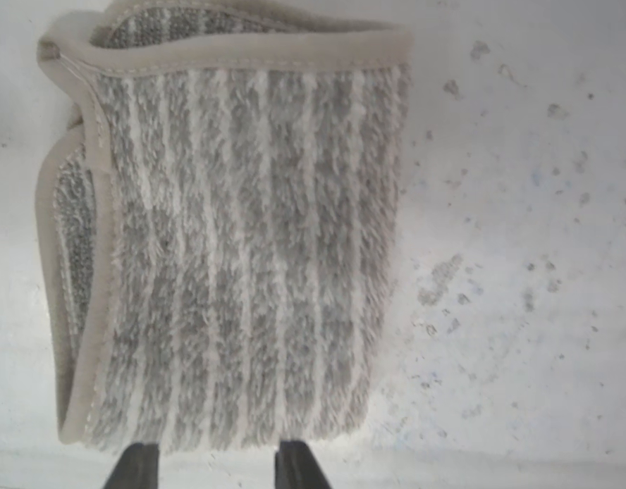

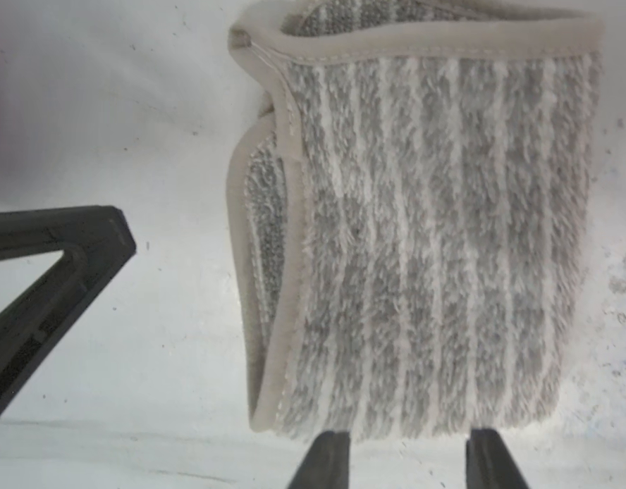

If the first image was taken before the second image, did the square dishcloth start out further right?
no
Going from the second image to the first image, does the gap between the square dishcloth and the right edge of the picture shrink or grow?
grow
